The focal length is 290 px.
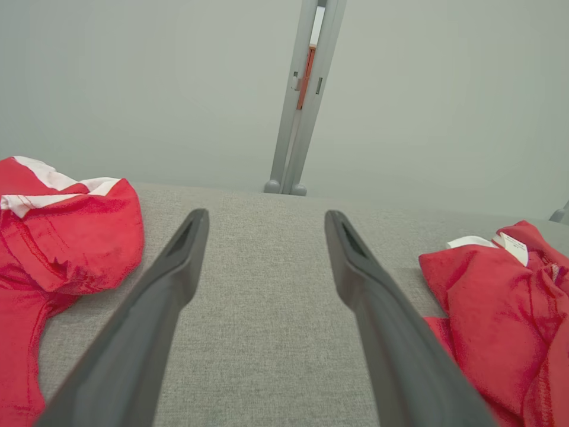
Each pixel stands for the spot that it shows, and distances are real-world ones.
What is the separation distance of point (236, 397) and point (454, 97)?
797 mm

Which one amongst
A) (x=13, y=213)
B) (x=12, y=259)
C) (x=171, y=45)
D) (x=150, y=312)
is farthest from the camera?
(x=171, y=45)

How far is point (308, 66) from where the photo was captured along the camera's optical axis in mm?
618

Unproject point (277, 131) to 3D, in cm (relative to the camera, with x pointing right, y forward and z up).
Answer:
(-1.6, 68.7, 19.5)

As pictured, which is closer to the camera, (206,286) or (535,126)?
(206,286)

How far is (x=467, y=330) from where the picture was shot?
22.6 centimetres

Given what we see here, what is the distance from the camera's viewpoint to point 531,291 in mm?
259

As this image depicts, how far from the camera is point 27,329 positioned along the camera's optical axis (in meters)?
0.169

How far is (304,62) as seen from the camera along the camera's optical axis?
0.613 meters

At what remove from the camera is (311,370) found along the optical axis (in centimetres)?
20.3

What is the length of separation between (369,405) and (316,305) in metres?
0.079

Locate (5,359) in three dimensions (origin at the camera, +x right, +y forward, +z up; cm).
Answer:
(-16.7, 15.4, -8.8)

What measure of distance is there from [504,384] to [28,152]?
0.859 meters

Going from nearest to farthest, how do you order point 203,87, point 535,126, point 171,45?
point 171,45
point 203,87
point 535,126

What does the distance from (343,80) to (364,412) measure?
2.032 ft

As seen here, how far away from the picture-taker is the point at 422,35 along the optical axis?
0.620 meters

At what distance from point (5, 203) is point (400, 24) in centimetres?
72.2

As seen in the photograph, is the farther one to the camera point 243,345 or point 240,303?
point 240,303

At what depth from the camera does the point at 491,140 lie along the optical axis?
0.809 meters

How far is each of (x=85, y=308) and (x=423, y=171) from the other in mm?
833

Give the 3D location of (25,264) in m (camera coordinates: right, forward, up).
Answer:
(-0.196, 0.199, -0.039)

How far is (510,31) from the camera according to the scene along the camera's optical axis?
25.74 inches

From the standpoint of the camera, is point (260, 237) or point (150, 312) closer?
point (150, 312)
